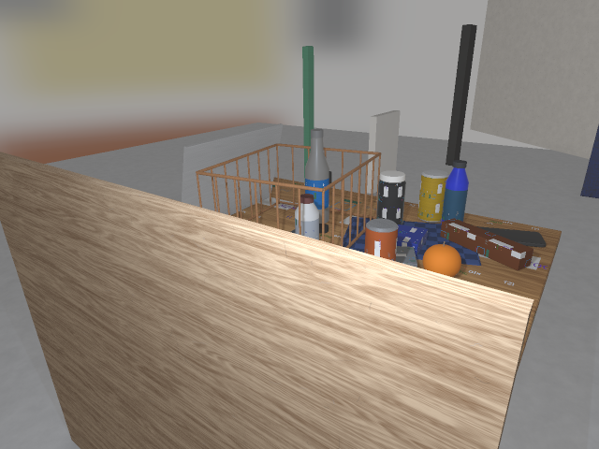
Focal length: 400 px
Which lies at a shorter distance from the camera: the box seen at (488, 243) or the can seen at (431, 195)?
the box
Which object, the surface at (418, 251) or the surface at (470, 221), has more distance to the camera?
the surface at (470, 221)
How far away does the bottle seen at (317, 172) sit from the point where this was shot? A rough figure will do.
around 967 millimeters
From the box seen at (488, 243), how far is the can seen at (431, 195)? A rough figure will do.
around 209 millimeters
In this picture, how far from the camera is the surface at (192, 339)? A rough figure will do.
around 559 millimeters
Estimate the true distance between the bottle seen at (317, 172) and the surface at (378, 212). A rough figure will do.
around 177 millimeters
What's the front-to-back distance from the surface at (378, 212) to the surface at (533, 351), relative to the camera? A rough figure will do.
around 492 millimeters
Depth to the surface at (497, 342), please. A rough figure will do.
around 294 millimeters
